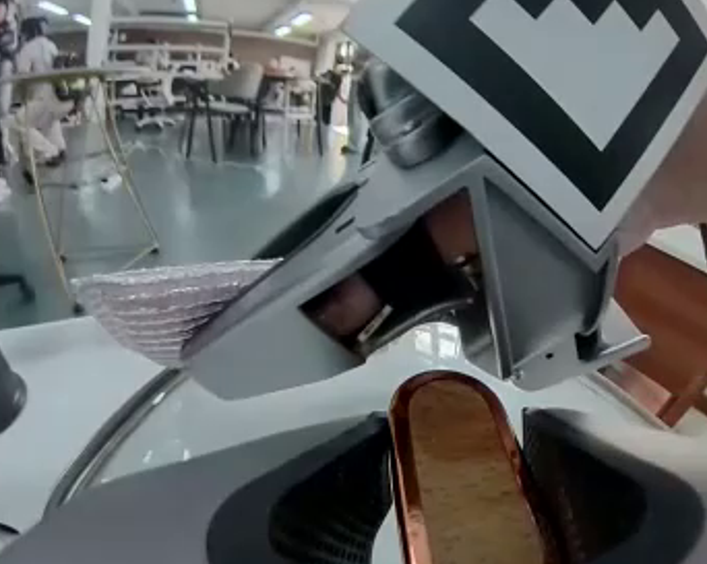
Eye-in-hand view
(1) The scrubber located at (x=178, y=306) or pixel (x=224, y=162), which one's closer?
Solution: the scrubber located at (x=178, y=306)
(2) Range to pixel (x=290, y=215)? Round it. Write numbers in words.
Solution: one hundred sixty-three centimetres
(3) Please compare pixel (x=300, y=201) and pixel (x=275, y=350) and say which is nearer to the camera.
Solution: pixel (x=275, y=350)
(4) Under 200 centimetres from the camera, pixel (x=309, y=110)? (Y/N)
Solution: N
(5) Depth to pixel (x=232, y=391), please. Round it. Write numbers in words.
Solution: fourteen centimetres
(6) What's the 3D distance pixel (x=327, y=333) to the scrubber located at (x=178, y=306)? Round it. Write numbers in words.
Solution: seven centimetres
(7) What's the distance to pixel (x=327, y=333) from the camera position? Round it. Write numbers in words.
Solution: eleven centimetres
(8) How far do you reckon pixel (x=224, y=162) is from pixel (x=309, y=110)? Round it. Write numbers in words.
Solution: ninety-three centimetres
